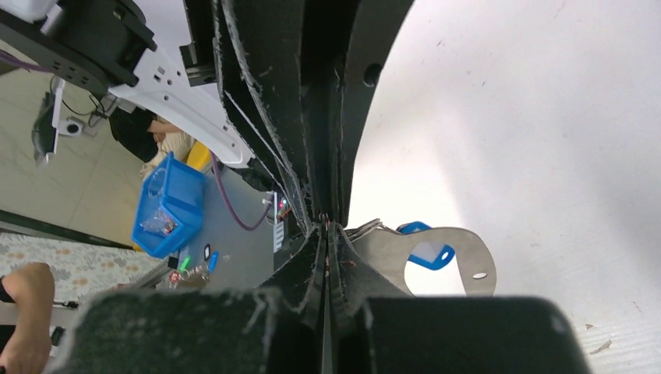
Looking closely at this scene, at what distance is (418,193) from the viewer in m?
0.440

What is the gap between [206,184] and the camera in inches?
37.03

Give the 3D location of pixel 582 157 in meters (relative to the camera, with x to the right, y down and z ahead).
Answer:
(0.246, -0.032, 0.326)

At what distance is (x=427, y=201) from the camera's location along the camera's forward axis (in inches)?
16.76

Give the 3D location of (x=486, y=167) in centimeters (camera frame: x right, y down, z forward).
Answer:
(18.1, -2.7, 39.0)

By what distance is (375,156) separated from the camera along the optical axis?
20.66 inches

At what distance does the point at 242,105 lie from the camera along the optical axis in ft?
0.497

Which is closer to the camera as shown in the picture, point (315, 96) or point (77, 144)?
point (315, 96)

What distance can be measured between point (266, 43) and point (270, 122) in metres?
0.029

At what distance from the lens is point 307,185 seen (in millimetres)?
142

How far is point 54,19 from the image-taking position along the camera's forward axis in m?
0.301

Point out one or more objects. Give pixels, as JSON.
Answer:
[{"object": "keyring", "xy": [385, 252]}]

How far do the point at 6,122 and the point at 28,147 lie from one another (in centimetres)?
18.8

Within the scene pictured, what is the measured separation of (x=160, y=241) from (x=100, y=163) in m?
2.115

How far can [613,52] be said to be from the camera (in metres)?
0.347

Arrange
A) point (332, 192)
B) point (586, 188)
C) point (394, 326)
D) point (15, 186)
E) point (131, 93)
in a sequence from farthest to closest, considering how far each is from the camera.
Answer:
point (15, 186)
point (131, 93)
point (586, 188)
point (332, 192)
point (394, 326)

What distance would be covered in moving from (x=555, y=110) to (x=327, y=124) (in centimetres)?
34.3

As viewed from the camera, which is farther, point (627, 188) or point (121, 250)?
point (121, 250)
